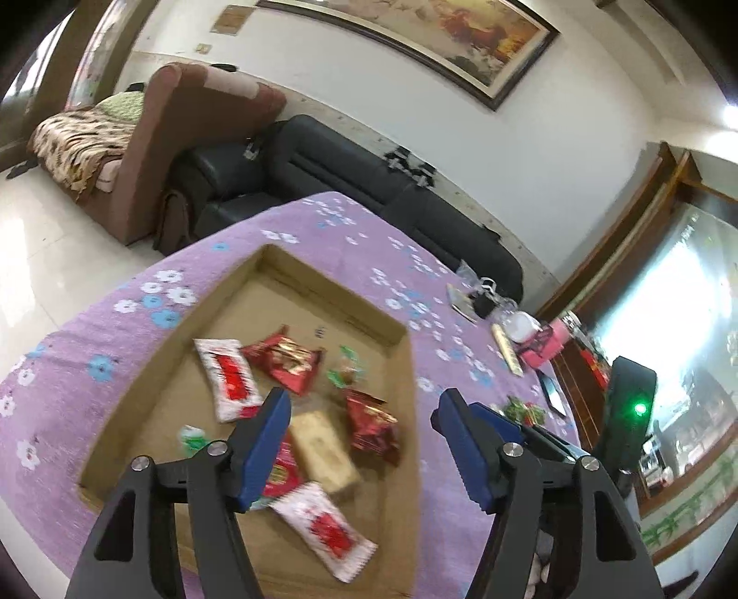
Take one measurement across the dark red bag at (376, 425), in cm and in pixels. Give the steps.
True span ~ 4.0 cm
Edges: (350, 429), (397, 422)
Apparent span = sqrt((397 - 350)**2 + (429 - 422)**2) = 48 px
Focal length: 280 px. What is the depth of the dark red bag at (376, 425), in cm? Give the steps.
Distance = focal length * true span / apparent span = 280 * 4.0 / 48 = 23.3 cm
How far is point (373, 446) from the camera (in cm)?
20.7
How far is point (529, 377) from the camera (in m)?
0.604
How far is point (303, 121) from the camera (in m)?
1.328
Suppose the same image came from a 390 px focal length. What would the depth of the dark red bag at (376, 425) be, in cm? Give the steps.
Distance = focal length * true span / apparent span = 390 * 4.0 / 48 = 32.5 cm
